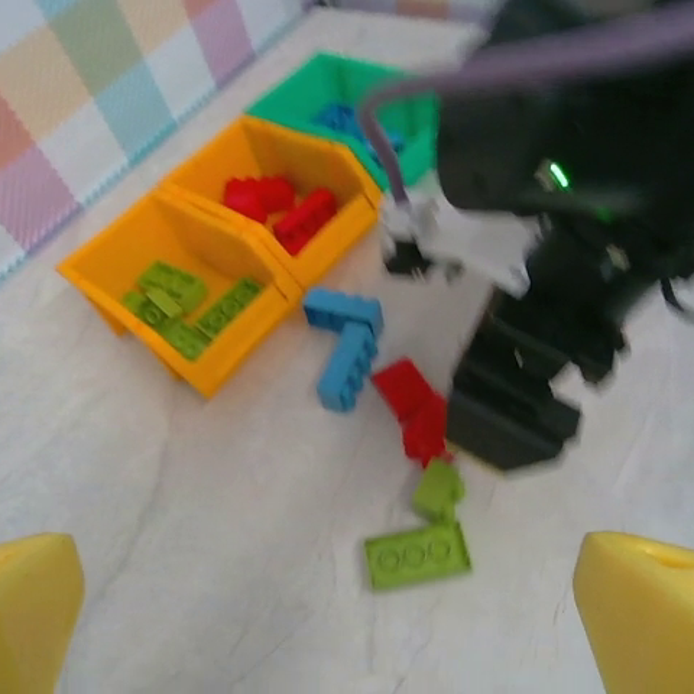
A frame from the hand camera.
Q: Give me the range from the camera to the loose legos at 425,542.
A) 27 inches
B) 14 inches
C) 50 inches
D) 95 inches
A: B
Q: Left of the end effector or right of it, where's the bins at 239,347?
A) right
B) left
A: B
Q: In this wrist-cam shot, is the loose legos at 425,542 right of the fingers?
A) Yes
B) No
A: A
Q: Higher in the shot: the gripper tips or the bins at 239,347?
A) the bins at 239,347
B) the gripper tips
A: A
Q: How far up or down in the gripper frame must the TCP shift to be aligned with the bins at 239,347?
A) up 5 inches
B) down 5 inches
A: B
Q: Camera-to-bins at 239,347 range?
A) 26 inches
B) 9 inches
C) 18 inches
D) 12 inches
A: C
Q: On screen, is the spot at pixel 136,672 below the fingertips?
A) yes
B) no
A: A
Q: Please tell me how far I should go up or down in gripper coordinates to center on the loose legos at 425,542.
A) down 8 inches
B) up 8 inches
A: A
